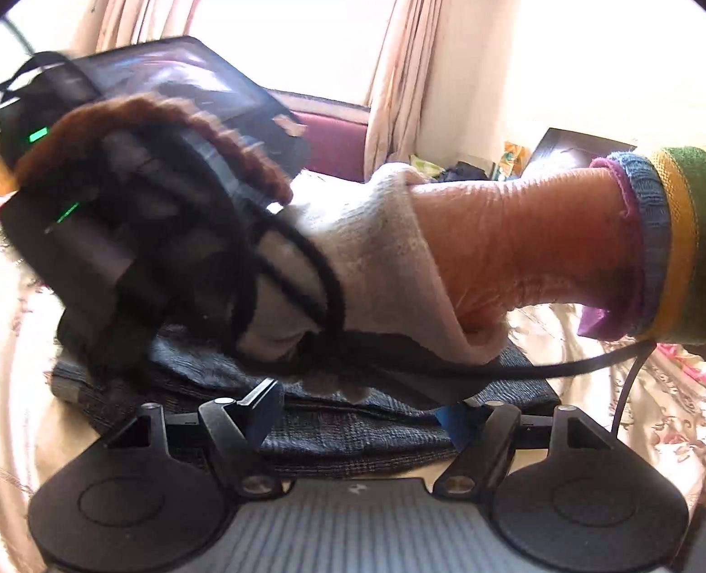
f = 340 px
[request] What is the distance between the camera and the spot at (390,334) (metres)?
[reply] 0.09 metres or so.
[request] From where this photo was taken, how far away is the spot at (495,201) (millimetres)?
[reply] Close to 95 millimetres.
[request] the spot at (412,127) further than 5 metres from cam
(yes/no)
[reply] no
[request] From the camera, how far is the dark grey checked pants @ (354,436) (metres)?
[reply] Somewhere near 0.22 metres.
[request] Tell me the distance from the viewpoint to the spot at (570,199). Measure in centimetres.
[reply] 9 centimetres, roughly.
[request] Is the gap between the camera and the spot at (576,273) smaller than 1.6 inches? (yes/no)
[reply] no
